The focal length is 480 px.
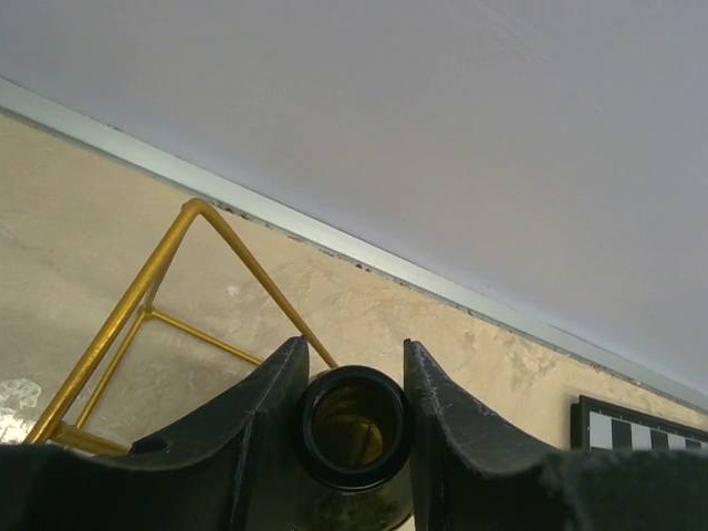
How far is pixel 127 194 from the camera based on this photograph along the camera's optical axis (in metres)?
0.366

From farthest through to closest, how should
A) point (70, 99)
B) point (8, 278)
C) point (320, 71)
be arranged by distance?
point (70, 99) → point (8, 278) → point (320, 71)

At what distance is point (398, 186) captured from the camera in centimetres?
38.4

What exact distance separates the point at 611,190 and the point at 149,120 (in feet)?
1.153

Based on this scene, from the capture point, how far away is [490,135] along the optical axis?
0.310 metres

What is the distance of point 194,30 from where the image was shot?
29.0 cm

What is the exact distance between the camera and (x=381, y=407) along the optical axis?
123 mm

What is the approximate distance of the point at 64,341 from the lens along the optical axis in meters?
0.322

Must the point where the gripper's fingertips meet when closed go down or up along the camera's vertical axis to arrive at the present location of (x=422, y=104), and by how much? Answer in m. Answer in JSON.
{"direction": "up", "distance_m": 0.128}

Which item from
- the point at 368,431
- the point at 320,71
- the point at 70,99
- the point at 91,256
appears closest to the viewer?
the point at 368,431

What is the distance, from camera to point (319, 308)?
41.1 centimetres

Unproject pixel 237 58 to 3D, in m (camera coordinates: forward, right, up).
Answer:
(0.302, -0.073, 0.130)

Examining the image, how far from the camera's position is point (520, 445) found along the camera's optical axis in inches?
2.74

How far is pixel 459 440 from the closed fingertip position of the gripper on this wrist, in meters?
0.078

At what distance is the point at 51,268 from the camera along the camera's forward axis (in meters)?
0.330

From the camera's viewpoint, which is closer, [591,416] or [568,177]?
[568,177]

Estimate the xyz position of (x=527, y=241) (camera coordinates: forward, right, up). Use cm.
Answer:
(41.4, 15.4, 2.1)

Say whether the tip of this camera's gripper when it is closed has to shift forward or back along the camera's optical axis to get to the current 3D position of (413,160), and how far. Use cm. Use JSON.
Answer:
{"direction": "forward", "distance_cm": 20.3}

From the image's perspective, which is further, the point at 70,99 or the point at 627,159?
the point at 70,99

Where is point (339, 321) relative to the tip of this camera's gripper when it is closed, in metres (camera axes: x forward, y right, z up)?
(0.268, -0.013, -0.023)

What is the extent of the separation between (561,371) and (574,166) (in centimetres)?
29.2

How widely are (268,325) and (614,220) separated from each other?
11.27 inches

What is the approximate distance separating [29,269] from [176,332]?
0.101 meters

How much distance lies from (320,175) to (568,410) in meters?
0.374

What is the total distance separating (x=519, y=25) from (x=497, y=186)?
0.445ft

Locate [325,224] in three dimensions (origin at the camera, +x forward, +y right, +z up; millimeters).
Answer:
(448, -26, 39)

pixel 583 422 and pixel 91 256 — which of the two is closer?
pixel 91 256
